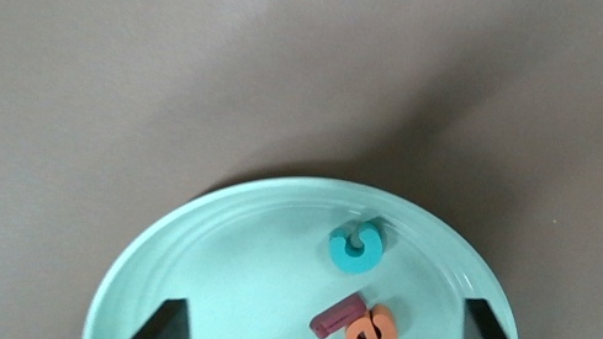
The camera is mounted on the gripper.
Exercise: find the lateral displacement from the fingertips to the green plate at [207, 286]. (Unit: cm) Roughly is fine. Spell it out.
Six centimetres left.
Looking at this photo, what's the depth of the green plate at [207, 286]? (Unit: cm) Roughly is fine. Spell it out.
Twenty-two centimetres.
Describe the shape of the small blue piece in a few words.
a curved U shape
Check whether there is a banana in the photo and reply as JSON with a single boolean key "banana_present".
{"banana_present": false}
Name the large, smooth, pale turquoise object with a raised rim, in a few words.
a plate
